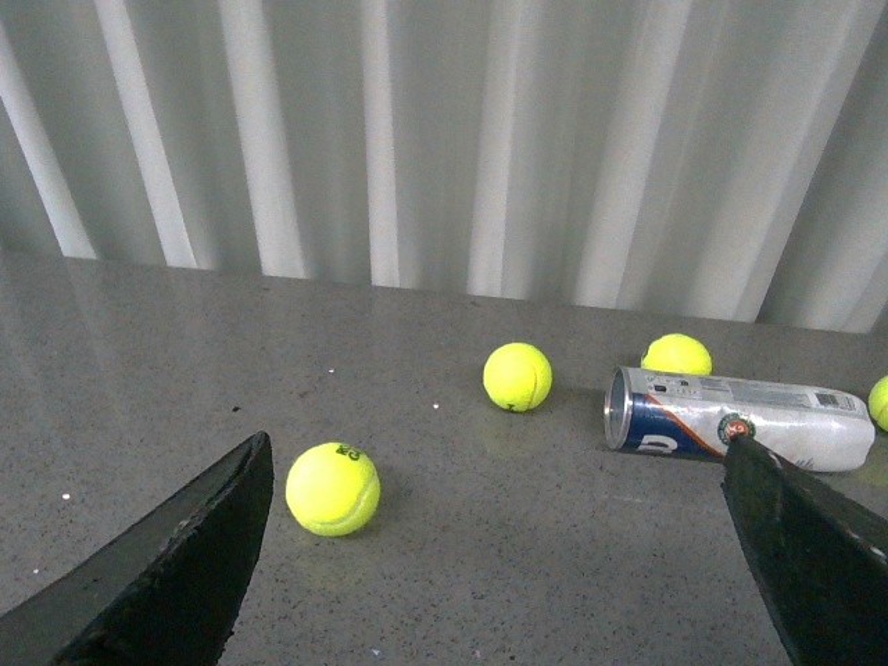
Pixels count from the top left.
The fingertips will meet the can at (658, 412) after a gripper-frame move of 17.4 cm to the right, 21.7 cm down and 29.8 cm forward.
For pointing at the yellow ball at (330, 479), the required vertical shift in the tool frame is down.
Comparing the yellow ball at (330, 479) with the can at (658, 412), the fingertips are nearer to the yellow ball.
